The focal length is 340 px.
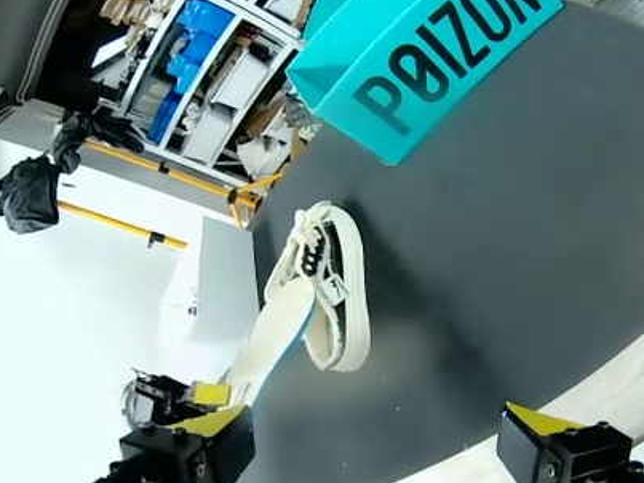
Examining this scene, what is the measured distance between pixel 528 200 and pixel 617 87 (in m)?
0.19

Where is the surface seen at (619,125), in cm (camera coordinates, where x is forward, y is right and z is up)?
(23.0, 29.2, 13.8)

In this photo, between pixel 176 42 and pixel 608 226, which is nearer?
pixel 608 226

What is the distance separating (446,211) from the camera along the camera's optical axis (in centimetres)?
38.3

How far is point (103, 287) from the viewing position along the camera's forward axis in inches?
66.17

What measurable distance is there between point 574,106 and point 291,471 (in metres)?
0.65

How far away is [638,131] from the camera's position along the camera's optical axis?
21.1 centimetres

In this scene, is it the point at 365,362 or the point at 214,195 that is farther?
the point at 214,195

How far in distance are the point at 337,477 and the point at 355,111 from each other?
1.602 feet

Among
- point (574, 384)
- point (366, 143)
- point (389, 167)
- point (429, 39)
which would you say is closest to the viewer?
point (574, 384)

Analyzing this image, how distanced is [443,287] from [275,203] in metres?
0.52

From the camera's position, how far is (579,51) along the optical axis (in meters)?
0.28

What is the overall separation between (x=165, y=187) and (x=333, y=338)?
229.3 centimetres

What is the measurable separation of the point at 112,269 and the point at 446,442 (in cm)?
207.3

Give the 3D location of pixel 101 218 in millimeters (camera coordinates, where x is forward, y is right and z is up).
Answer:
(1428, -1114, 159)

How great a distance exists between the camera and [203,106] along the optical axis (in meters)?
2.20

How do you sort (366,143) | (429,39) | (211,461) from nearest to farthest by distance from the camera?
(211,461), (429,39), (366,143)

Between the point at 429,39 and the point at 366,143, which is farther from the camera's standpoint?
the point at 366,143

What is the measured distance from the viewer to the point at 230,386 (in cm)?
30.3

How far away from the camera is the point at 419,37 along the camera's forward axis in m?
0.35

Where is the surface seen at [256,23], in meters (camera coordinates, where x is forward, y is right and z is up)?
(1.835, -0.481, 1.428)

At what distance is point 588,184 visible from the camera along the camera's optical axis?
247 millimetres

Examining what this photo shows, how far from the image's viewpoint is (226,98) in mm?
2111
